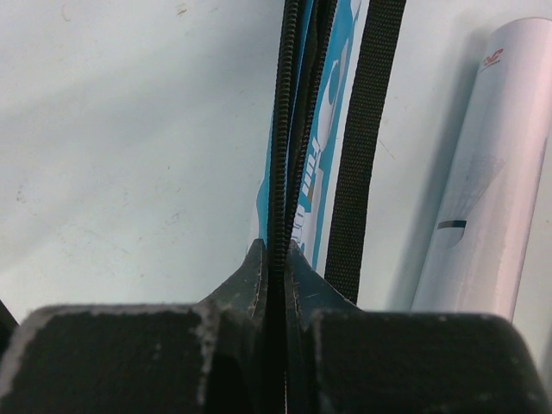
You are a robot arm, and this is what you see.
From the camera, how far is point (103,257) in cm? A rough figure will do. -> 24
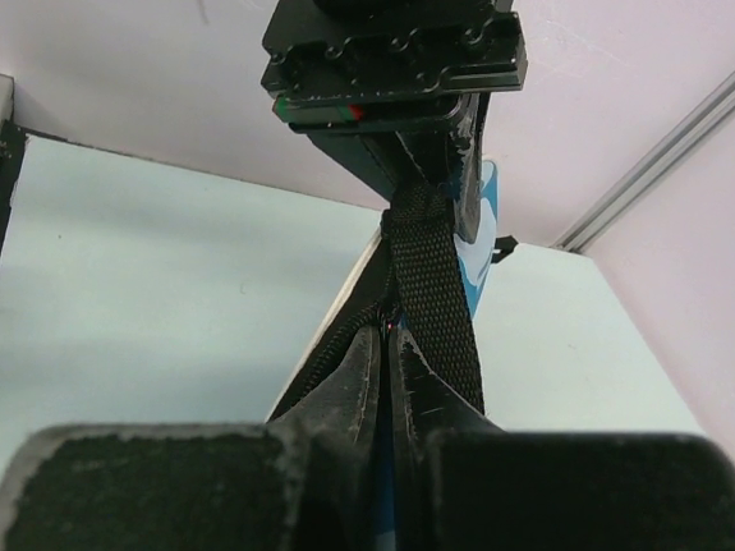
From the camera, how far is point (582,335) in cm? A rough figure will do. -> 59
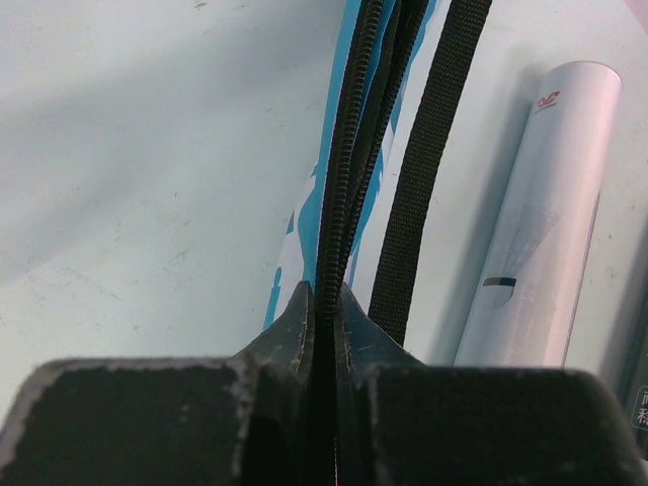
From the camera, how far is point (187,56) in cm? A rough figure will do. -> 27
